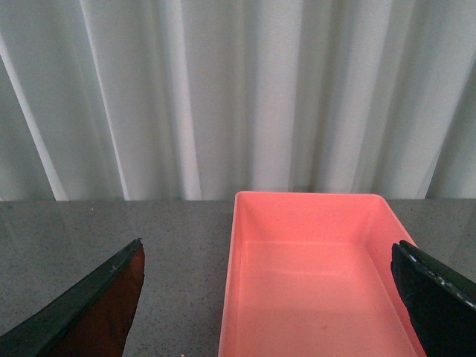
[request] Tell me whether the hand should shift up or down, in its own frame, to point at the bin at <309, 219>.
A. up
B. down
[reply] B
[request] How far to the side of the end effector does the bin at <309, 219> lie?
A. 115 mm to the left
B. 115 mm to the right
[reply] B
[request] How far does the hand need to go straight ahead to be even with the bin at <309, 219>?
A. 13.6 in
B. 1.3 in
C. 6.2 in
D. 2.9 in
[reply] A
